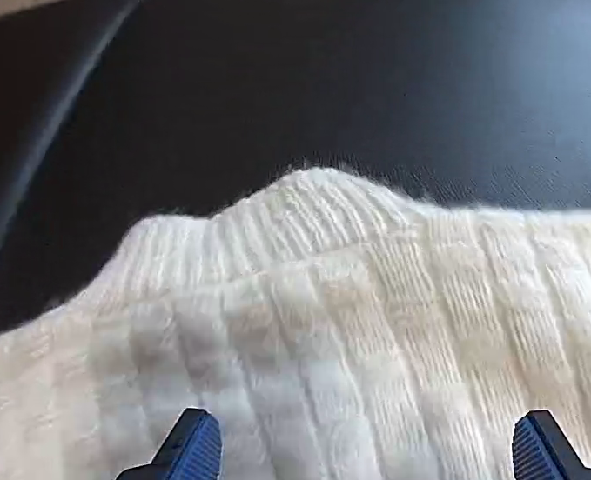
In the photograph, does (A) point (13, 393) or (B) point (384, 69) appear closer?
(A) point (13, 393)

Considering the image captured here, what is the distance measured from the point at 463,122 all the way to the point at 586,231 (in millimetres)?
91

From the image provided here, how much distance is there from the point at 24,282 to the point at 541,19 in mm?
346

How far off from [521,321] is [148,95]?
0.25m

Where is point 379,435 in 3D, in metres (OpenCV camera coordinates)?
(0.027, 0.065, 0.168)

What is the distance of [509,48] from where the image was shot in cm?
28.7

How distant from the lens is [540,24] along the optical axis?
0.30 metres

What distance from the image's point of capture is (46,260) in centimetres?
26.4

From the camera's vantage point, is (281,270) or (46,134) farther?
(46,134)

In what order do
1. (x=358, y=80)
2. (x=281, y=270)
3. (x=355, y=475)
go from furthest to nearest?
(x=358, y=80), (x=281, y=270), (x=355, y=475)

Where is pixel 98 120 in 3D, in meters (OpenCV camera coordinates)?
(-0.125, -0.075, 0.315)

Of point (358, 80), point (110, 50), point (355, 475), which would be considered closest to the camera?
point (355, 475)

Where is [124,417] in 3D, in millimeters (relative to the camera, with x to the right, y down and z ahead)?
(-69, 68, 194)

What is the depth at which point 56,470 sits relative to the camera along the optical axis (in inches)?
7.37

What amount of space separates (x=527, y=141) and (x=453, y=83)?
0.180 feet

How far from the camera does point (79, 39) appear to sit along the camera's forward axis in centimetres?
37.8

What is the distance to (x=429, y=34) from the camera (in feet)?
0.99

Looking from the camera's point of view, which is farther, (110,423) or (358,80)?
(358,80)

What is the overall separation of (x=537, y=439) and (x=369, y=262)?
0.368ft

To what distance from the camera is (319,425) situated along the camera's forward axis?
0.17 metres

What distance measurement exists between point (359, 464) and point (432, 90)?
0.653 ft

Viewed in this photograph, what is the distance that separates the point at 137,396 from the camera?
197mm

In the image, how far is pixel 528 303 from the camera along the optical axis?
180mm
